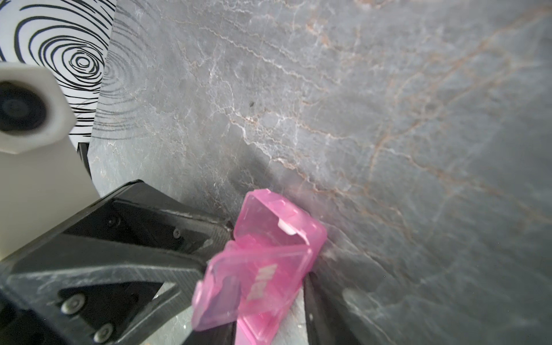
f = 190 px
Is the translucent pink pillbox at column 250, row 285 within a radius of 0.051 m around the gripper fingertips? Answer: yep
